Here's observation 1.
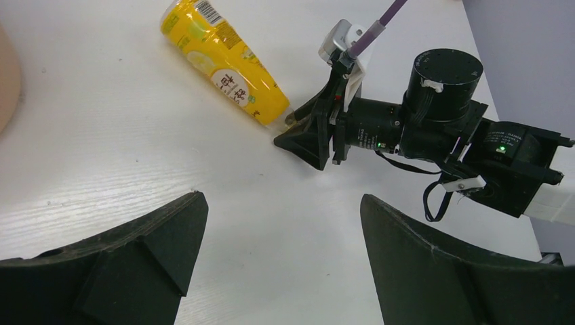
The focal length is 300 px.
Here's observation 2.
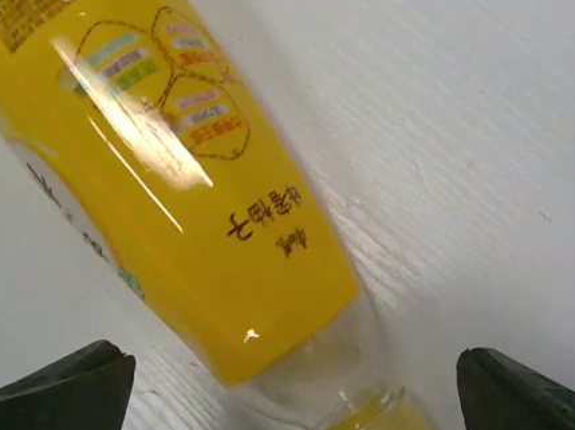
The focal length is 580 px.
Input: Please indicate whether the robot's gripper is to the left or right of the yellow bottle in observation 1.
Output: right
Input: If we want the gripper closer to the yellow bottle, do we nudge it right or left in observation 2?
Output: left
